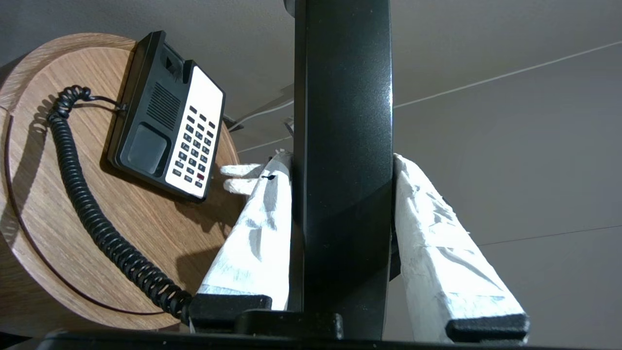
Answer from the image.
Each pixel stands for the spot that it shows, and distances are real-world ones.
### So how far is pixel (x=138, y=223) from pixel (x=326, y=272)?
38.6 centimetres

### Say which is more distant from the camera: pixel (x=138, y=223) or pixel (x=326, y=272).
Pixel (x=138, y=223)

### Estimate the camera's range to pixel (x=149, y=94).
40.5 centimetres

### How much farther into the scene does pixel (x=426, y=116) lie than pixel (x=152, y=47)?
61.5 centimetres

